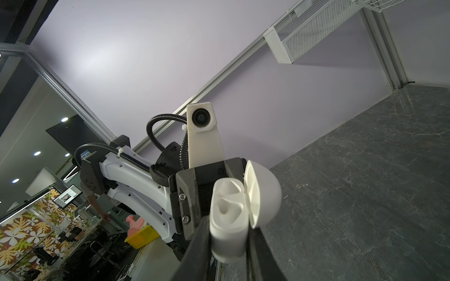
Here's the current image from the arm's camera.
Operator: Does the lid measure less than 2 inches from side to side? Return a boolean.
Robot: True
